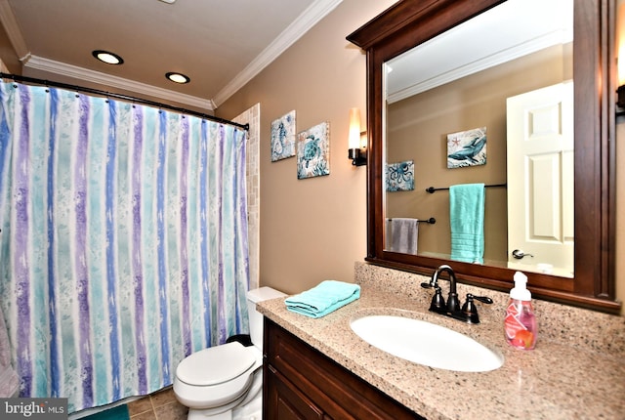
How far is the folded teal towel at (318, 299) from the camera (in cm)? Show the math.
Endpoints: (294, 312), (356, 284)
Physical size ≈ 26.9 cm
Size in pixels = √((356 - 294)² + (312 - 284)²) = 68 px
Focal length ≈ 280 px
Depth = focal length × physical size / size in pixels = 280 × 26.9 / 68 = 110.8 cm
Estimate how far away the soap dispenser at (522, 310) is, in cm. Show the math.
Endpoints: (520, 271), (520, 349)
Physical size ≈ 21.3 cm
Size in pixels = 349 - 271 = 78 px
Depth = focal length × physical size / size in pixels = 280 × 21.3 / 78 = 76.5 cm
